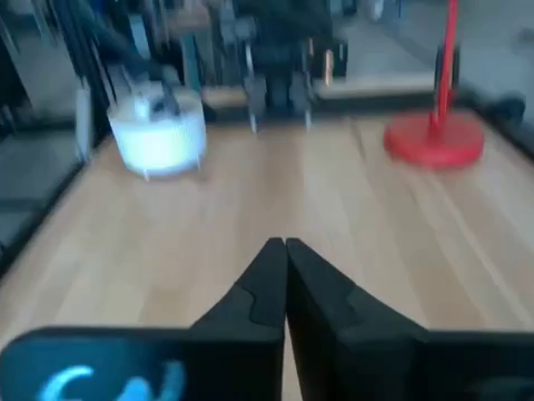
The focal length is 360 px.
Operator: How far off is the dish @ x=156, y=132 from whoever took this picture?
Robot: 19.8 inches
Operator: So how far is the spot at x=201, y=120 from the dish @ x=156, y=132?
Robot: 2.9 inches
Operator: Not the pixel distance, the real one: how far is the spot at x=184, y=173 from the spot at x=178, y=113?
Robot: 4.2 inches
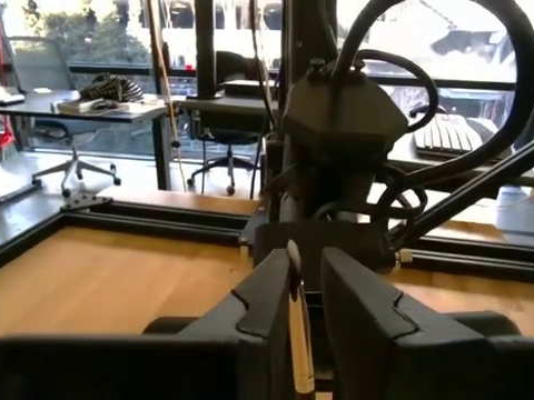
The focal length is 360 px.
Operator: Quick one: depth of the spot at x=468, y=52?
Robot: 97.2 inches
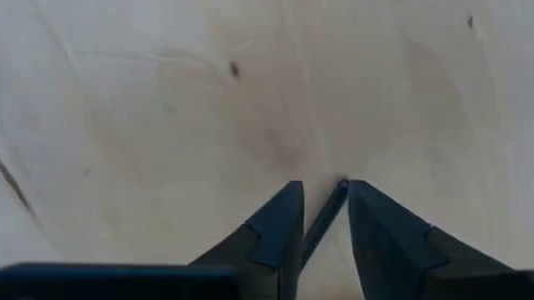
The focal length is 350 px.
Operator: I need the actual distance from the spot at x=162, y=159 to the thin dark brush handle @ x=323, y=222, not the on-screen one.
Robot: 2.4 inches
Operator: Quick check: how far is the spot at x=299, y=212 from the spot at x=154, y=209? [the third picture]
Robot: 2.7 inches
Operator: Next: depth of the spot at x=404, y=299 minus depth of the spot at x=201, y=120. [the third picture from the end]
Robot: -6.8 inches
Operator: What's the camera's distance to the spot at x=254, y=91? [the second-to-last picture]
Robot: 36.1 inches
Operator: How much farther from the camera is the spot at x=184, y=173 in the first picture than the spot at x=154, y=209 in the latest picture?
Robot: 17.6 inches
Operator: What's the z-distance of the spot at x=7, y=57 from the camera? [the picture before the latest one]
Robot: 123.9 inches
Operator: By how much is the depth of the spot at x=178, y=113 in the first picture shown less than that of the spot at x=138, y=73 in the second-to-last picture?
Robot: 100.3 inches
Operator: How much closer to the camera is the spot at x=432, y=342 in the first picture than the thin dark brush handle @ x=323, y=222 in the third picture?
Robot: 3.7 inches
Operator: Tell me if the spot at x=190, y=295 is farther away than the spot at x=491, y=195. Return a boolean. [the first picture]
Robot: false
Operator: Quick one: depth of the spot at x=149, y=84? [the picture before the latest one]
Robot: 121.4 inches
